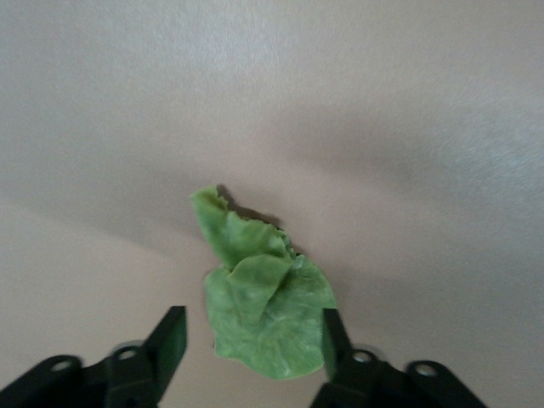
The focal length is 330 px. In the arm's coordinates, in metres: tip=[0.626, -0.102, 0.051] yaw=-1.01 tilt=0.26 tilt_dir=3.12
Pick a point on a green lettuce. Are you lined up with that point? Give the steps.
Green lettuce: pixel (267, 295)
Where the gripper would land: (265, 294)
Error right in the image: about 0.001 m
Error up in the image: about -0.002 m
Image right, in the arm's axes = (cos(yaw), sin(yaw)) = (cos(-1.01), sin(-1.01)) = (0.532, -0.847)
Image up, in the arm's axes = (-sin(yaw), cos(yaw)) = (0.847, 0.532)
Move = error right * image right + error up * image up = 0.001 * (0.532, -0.847) + (-0.002) * (0.847, 0.532) = (-0.001, -0.002) m
Target = tip + move = (0.626, -0.102) + (-0.001, -0.002) = (0.625, -0.104) m
Length of the move = sqrt((-0.001)^2 + (-0.002)^2) = 0.002 m
Lined up (within 0.02 m)? 0.002 < 0.02, so yes
